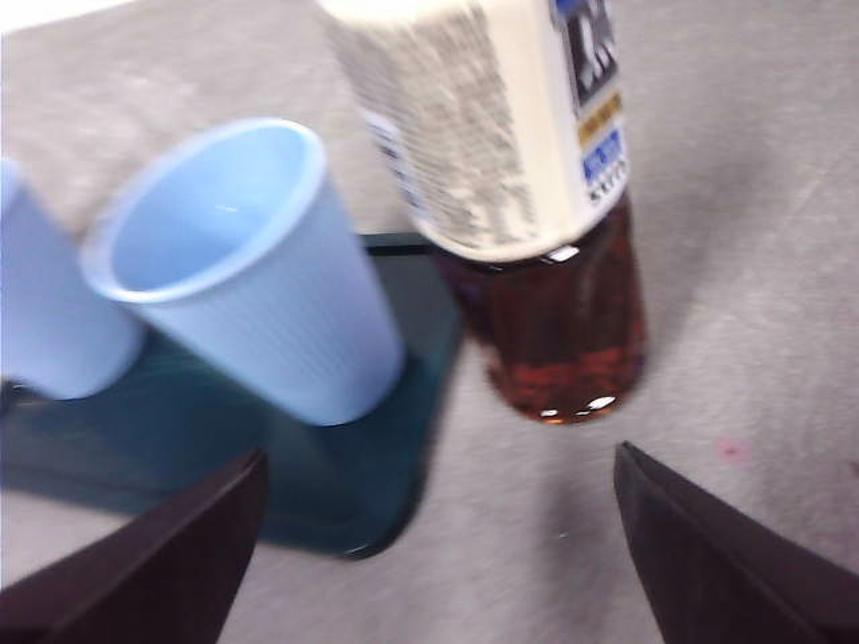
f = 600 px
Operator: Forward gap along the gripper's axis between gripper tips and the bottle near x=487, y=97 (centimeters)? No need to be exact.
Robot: Looking down the gripper's axis, the fingertips are behind the bottle near x=487, y=97 by 2 centimetres.
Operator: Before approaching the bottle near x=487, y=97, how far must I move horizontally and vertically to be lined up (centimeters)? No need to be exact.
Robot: Lining up the fingers on the bottle near x=487, y=97 means moving them 1 centimetre to the right and 7 centimetres up.
